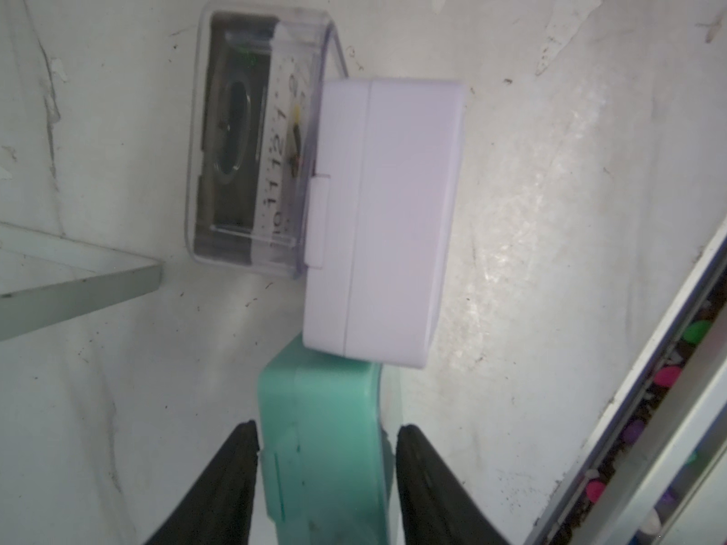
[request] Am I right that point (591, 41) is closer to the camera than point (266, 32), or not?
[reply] nope
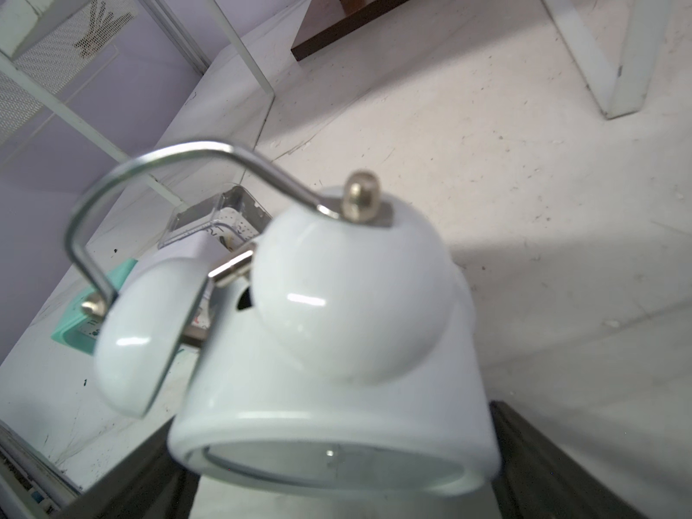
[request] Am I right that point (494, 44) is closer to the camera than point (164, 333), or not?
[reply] nope
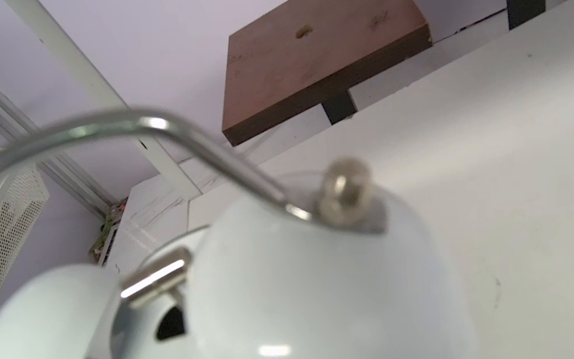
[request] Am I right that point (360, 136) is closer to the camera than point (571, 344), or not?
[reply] nope
